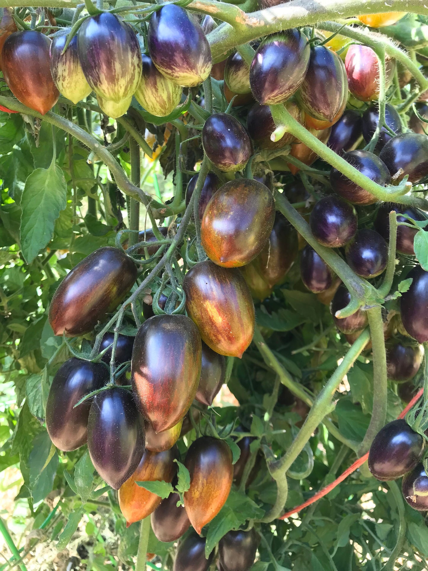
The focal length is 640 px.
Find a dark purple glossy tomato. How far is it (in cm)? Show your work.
Pixel: (166, 369)
Edge pixels: (160, 431), (171, 315)
Span in the image = √((171 − 160)² + (431 − 315)²) = 117 px
Physical span ≈ 5.0 cm
Distance from the camera = focal length × physical span ÷ span in the image = 640 × 5.0 ÷ 117 = 27.4 cm
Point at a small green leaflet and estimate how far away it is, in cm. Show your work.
Pixel: (41, 208)
Edge pixels: (27, 261), (52, 161)
Span in the image = √((52 − 27)² + (261 − 161)²) = 103 px
Physical span ≈ 5.5 cm
Distance from the camera = focal length × physical span ÷ span in the image = 640 × 5.5 ÷ 103 = 34.2 cm
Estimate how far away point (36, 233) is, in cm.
33.8
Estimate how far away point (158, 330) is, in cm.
27.6
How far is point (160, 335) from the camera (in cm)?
27.4
